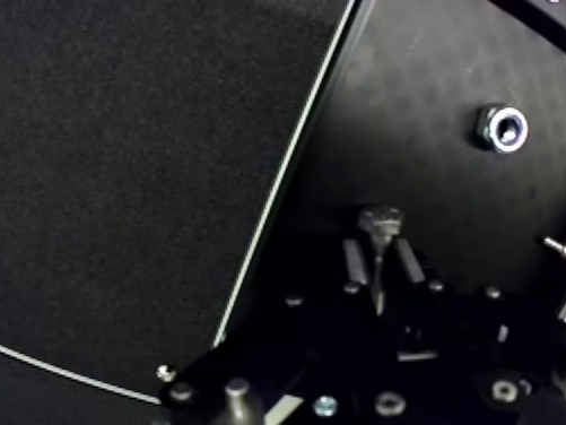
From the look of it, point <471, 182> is 17.5 cm from the camera.
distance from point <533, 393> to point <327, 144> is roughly 11.8 cm
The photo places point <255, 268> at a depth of 18.2 cm.
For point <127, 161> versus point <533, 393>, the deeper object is point <127, 161>.
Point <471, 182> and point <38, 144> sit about 124.3 cm from each other.
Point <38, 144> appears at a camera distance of 111.2 cm.
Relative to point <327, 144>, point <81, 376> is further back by 119.5 cm.
